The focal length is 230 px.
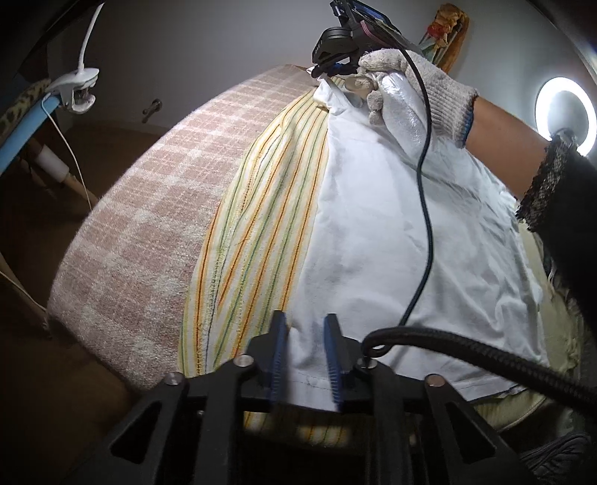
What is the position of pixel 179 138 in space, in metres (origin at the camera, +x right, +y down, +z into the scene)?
(-0.122, -0.118, 0.183)

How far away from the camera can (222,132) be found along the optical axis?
20.0cm

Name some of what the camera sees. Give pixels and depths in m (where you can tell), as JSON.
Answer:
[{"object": "yellow striped towel", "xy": [261, 224], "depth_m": 0.151}, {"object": "black cable", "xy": [425, 209]}, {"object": "pink checked blanket", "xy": [149, 224], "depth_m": 0.133}, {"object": "ring light", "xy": [565, 112]}, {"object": "white garment", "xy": [403, 224], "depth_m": 0.179}]

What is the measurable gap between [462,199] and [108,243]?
1.256ft

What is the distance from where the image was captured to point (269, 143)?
19.6 cm

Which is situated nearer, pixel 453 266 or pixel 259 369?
pixel 259 369

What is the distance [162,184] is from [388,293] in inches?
7.41

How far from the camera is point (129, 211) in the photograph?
0.436ft

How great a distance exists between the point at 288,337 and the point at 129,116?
1.069 meters

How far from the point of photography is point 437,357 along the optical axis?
12.6 centimetres

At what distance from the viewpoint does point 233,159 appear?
182 mm

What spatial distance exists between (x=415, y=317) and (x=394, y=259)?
0.046 meters

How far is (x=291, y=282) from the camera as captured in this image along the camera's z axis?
137mm

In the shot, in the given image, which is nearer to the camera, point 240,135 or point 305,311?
point 305,311

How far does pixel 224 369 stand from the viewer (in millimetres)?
71

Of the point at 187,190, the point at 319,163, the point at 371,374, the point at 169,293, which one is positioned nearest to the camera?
the point at 371,374

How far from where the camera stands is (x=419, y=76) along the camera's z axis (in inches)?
5.41

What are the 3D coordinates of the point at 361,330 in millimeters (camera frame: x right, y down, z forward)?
(36, 44, 128)
